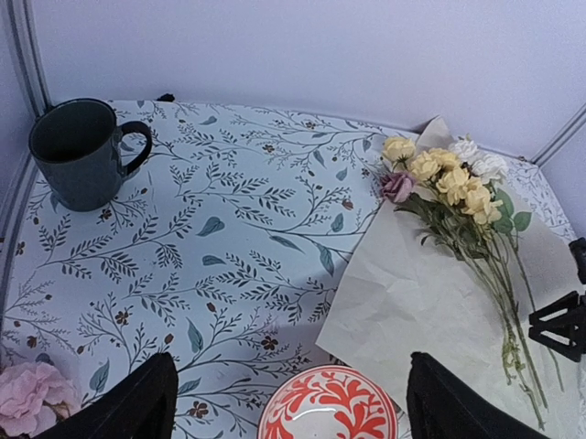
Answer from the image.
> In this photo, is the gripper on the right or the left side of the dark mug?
Right.
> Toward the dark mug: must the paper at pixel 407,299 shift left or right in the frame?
Left.
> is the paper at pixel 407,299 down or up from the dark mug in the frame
Down.
